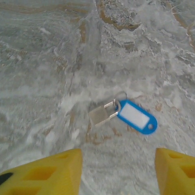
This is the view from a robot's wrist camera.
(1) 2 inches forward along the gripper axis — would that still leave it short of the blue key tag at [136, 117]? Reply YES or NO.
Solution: YES
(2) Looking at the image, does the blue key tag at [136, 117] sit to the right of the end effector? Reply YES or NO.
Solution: YES
